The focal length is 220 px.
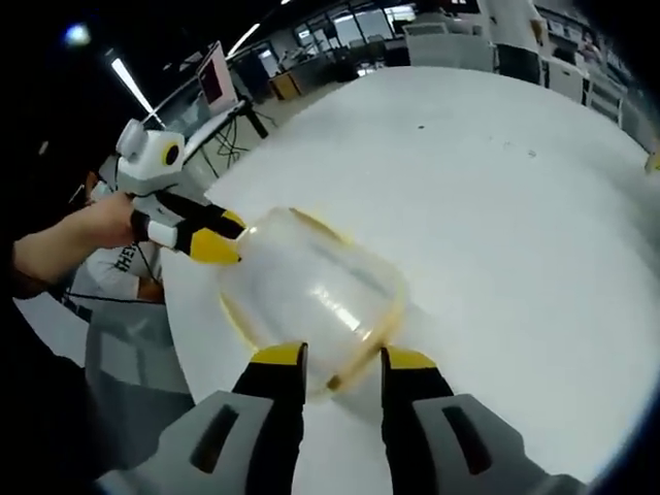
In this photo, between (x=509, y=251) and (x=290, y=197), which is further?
(x=290, y=197)

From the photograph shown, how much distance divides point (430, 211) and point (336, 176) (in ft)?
0.554

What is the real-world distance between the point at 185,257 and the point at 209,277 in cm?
15.6

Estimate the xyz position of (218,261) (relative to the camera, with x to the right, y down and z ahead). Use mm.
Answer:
(-107, 9, 176)

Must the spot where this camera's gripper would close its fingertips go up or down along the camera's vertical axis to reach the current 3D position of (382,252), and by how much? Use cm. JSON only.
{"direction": "up", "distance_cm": 5.4}

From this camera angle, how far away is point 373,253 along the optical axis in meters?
0.236

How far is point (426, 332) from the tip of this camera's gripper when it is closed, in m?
0.081

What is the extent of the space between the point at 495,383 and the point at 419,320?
9.5 centimetres

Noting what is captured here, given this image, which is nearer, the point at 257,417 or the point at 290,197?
the point at 257,417

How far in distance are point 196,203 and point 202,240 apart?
0.081 metres

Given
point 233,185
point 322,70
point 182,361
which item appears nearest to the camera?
point 182,361

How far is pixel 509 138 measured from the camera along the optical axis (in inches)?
9.96

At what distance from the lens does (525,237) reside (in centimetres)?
17.2

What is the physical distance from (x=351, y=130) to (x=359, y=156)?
125 mm

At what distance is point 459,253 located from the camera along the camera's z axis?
0.197 meters

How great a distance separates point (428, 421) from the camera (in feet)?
0.164

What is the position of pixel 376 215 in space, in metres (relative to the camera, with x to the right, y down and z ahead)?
(0.049, -0.045, 0.264)

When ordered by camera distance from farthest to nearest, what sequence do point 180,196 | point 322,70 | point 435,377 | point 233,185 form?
point 322,70
point 233,185
point 180,196
point 435,377

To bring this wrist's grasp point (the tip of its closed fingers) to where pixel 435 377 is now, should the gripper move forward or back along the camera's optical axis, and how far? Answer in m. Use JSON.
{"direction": "back", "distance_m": 0.052}

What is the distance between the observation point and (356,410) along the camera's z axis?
6.00 inches

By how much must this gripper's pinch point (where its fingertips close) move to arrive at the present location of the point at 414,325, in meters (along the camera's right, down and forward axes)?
(0.057, 0.011, 0.051)

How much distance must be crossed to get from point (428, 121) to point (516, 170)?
0.691 ft

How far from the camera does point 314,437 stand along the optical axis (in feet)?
0.481

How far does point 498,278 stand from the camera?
16.6 centimetres

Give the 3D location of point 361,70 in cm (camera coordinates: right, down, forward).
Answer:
(52.6, -398.6, 358.1)

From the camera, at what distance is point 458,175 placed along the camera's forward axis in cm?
25.1

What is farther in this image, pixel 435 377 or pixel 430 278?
pixel 430 278
